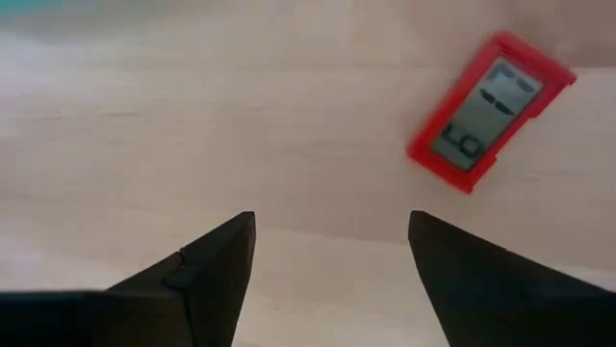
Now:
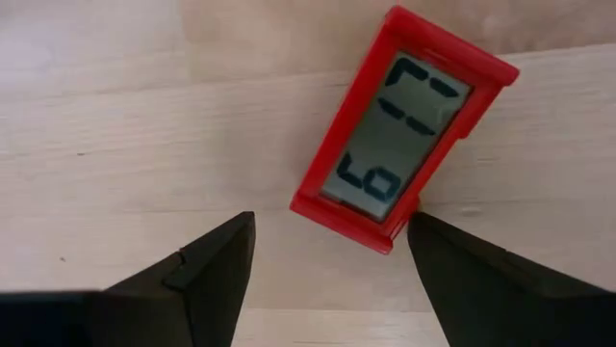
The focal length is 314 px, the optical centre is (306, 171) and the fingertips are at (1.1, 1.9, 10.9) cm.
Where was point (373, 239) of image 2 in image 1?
[460, 183]
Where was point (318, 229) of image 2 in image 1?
[417, 175]
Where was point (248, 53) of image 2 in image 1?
[391, 51]
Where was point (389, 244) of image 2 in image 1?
[470, 187]
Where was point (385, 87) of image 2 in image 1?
[485, 80]
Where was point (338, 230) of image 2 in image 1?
[438, 174]
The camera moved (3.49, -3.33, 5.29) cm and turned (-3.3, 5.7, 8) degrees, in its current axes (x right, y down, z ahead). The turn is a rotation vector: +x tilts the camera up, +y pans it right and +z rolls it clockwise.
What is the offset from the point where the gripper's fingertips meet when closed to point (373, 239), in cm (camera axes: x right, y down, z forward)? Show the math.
Match in image 1: (460, 183)
Lens distortion: small
Corrected for the turn = (460, 183) rotated by (3.3, -5.7, -8) degrees = (422, 146)
Shift in y = 146 - 239 = -93 px
Pixels from centre = 146 - 171 = -25 px
Depth = (focal length * move down - pixels from centre * move ahead) / shift = (314 * (-3.33) - (-25) * 5.29) / (-93) = (-1045.62 - (-132.25)) / (-93) = -913.37 / (-93) = 9.8 cm
Right of the camera = (x - centre x) * depth / focal length = (373 - 306) * 9.8 / 314 = 2.1 cm
Down from the camera = (y - centre y) * depth / focal length = (239 - 171) * 9.8 / 314 = 2.1 cm
Offset = (right, down, depth) - fingertips = (2.1, 2.1, 9.8) - (1.1, 1.9, 10.9) = (1.0, 0.2, -1.1) cm
Between the fingers? yes
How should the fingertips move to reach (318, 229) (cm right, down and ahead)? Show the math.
Match in image 1: (417, 175)
Lens distortion: small
Corrected for the turn = (417, 175) rotated by (3.3, -5.7, -8) degrees = (381, 144)
Shift in y = 144 - 229 = -85 px
Pixels from centre = 144 - 171 = -27 px
Depth = (focal length * move down - pixels from centre * move ahead) / shift = (314 * (-3.33) - (-27) * 5.29) / (-85) = (-1045.62 - (-142.83)) / (-85) = -902.79 / (-85) = 10.6 cm
Right of the camera = (x - centre x) * depth / focal length = (318 - 306) * 10.6 / 314 = 0.4 cm
Down from the camera = (y - centre y) * depth / focal length = (229 - 171) * 10.6 / 314 = 2.0 cm
Offset = (right, down, depth) - fingertips = (0.4, 2.0, 10.6) - (1.1, 1.9, 10.9) = (-0.7, 0.1, -0.3) cm
Between the fingers? yes
